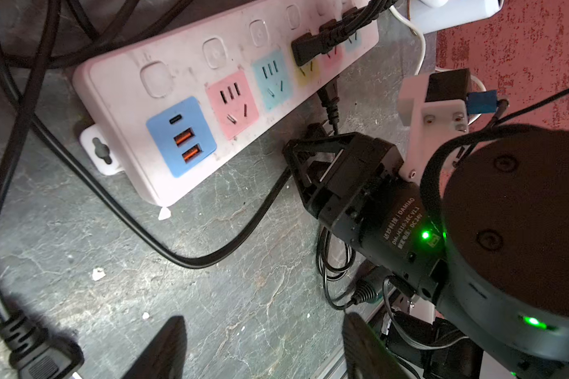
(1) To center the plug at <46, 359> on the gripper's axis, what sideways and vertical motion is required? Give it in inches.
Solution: Left: 4.1 in and down: 1.9 in.
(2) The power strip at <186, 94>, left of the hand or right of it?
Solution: Left.
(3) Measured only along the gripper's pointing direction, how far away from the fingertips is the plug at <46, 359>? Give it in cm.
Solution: Roughly 1.9 cm.
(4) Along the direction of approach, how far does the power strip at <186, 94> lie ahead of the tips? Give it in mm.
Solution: Roughly 97 mm.
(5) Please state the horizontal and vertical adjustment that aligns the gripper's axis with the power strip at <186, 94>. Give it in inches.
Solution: Left: 1.7 in and up: 2.1 in.
